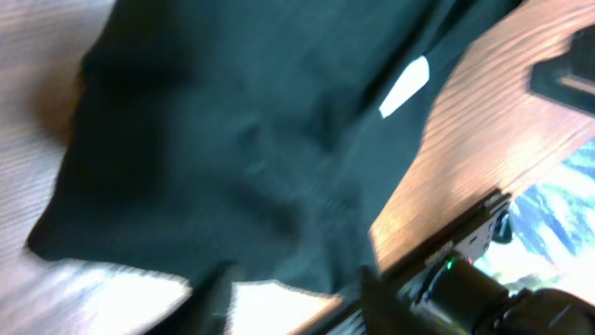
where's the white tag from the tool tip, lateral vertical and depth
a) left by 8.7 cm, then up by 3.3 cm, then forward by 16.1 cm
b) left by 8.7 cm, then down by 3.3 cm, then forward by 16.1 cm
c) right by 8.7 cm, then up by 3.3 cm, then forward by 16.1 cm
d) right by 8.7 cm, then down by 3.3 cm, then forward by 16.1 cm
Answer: c
